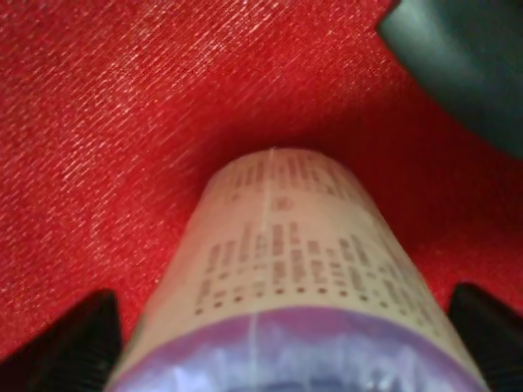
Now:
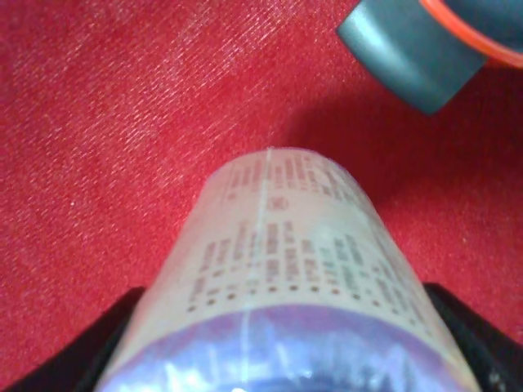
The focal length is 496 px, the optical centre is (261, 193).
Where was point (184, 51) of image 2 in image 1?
[140, 51]
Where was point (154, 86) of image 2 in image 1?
[98, 100]
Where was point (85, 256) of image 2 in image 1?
[19, 328]
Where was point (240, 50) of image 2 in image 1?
[221, 47]
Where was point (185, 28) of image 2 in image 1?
[141, 17]
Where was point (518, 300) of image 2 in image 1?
out of view
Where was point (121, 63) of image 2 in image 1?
[50, 69]
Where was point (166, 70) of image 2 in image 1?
[115, 78]
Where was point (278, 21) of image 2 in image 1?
[274, 5]
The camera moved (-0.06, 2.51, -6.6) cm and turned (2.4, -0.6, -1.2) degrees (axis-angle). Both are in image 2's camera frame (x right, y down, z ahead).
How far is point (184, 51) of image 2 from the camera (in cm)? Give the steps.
Match in image 1: (140, 51)
Lens distortion: small
Corrected for the turn = (140, 51) rotated by (-2.4, 0.6, 1.2) degrees = (150, 71)
Parallax in x = 150 - 184 = -34 px
Pixels from centre = 150 - 261 = -111 px
Depth = (focal length × move right - pixels from centre × move ahead) / parallax = (496 × (-0.06) - (-111) × (-6.6)) / (-34) = (-29.76 - 732.6) / (-34) = -762.36 / (-34) = 22.4 cm
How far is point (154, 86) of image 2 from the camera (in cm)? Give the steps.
Match in image 1: (98, 100)
Lens distortion: small
Corrected for the turn = (98, 100) rotated by (-2.4, 0.6, 1.2) degrees = (107, 118)
Parallax in x = 107 - 154 = -47 px
Pixels from centre = 107 - 261 = -154 px
Depth = (focal length × move right - pixels from centre × move ahead) / parallax = (496 × (-0.06) - (-154) × (-6.6)) / (-47) = (-29.76 - 1016.4) / (-47) = -1046.16 / (-47) = 22.3 cm
